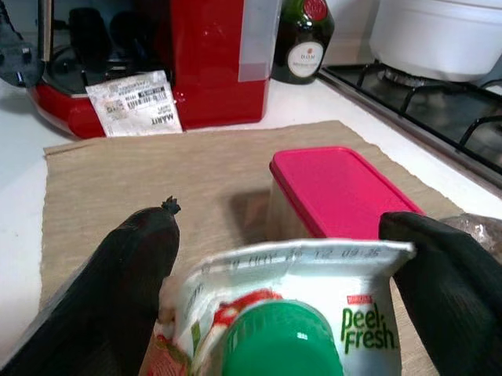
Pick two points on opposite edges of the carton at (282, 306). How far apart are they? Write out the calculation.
Real size: about 5.6 cm
Edge pixels: (171, 307), (391, 306)
Apparent size = sqrt((391 - 171)^2 + (307 - 306)^2) = 220 px
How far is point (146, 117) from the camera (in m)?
0.29
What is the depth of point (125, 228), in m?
0.08
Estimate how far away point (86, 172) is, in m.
0.25
